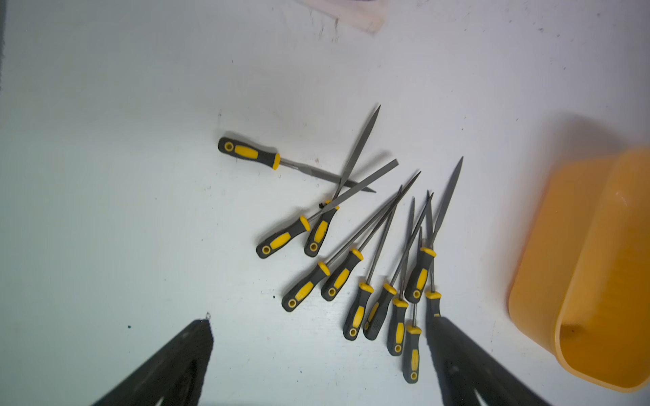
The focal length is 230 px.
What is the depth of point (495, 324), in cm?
30.4
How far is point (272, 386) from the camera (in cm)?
25.9
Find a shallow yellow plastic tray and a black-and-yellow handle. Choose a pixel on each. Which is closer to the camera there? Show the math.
Shallow yellow plastic tray: at (579, 305), depth ≈ 32.3 cm
Black-and-yellow handle: at (301, 291), depth ≈ 24.3 cm
Comparison: 24.3 < 32.3
Closer to the camera: black-and-yellow handle
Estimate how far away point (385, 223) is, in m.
0.272
